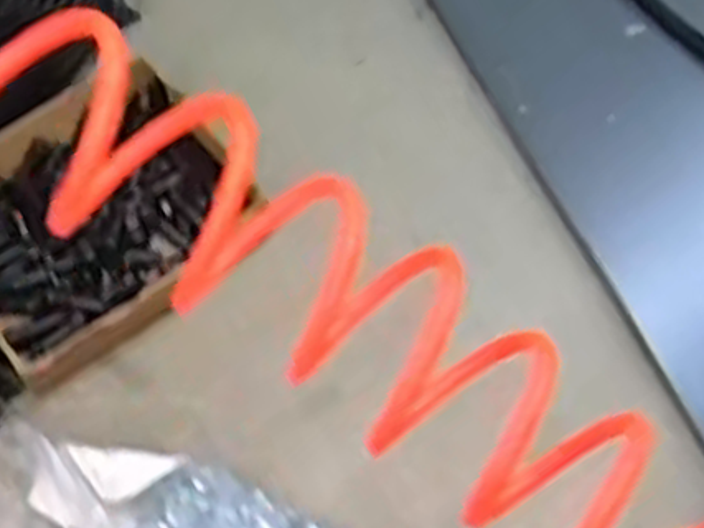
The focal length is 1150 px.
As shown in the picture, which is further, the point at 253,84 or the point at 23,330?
the point at 253,84

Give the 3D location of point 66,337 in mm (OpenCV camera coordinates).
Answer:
(-159, 41, 630)

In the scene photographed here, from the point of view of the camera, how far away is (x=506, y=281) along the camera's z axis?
2.204ft

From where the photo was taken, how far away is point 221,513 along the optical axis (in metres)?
0.589

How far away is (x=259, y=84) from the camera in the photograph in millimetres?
751

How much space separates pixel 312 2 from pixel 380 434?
0.425 metres

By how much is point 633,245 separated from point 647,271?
1.7cm

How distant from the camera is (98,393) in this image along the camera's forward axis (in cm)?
64.9

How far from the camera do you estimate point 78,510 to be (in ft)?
1.814

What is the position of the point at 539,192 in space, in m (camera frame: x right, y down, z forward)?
(0.113, -0.044, 0.706)

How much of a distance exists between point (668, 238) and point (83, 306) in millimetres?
343

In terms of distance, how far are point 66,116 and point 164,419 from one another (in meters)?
0.194

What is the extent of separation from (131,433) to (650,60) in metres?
0.402

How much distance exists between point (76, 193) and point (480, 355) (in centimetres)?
16.1

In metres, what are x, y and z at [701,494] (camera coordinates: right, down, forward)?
(0.184, 0.121, 0.628)

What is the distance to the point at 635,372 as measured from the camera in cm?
64.5

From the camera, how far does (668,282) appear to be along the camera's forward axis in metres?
0.680

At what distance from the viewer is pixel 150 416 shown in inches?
25.34

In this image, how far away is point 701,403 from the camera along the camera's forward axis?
0.654m
